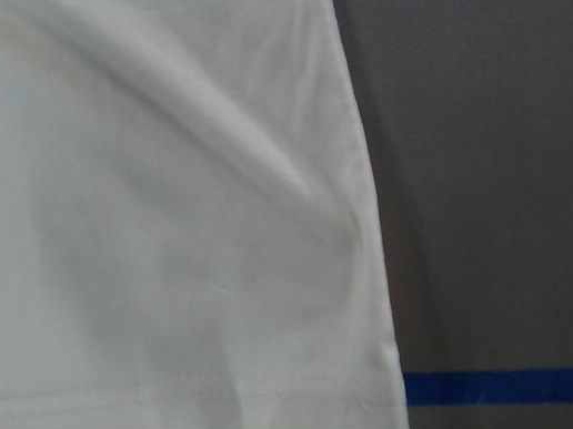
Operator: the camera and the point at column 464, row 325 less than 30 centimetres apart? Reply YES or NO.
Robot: YES
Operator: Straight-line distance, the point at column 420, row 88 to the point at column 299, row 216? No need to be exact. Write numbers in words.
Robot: five centimetres
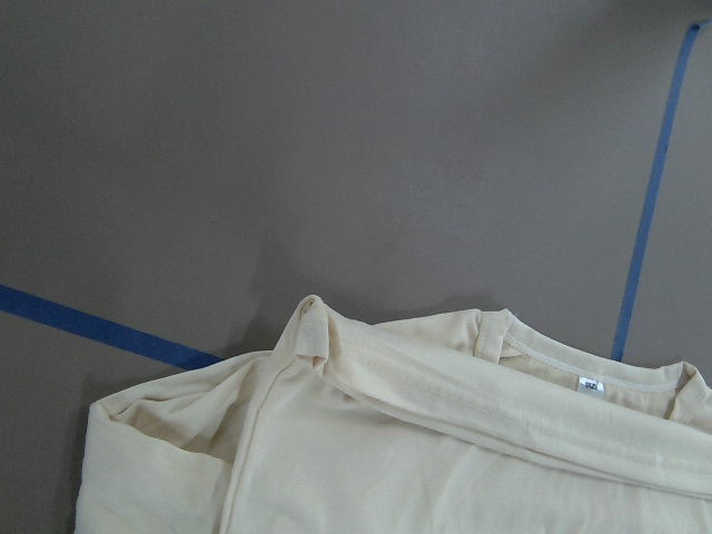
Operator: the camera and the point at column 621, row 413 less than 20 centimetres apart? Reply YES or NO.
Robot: NO
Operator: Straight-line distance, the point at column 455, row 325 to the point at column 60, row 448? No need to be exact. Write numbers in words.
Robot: twenty centimetres
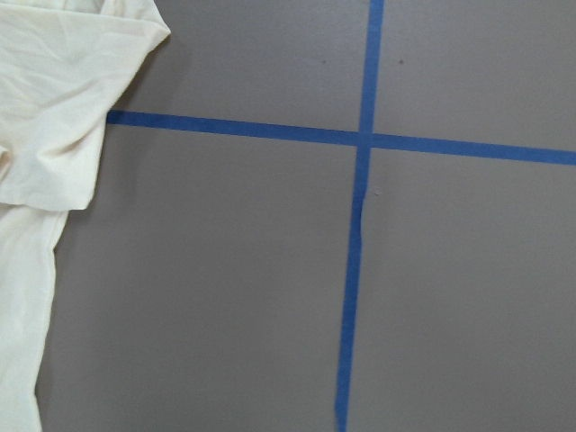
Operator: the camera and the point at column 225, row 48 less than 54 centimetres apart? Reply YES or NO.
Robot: YES
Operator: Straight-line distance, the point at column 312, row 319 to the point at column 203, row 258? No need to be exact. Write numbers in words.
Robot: nine centimetres
